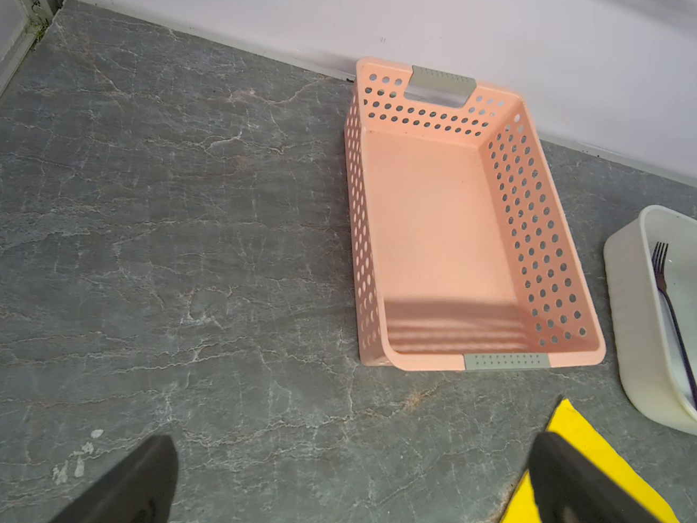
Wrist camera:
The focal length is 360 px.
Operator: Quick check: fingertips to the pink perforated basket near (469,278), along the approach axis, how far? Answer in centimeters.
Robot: Close to 28.2cm.
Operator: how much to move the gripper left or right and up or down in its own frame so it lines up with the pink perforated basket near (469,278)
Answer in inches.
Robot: It's 5.6in to the right and 4.5in down in the gripper's frame.
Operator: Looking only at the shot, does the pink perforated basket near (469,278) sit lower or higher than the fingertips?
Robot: The pink perforated basket near (469,278) is higher in the shot.
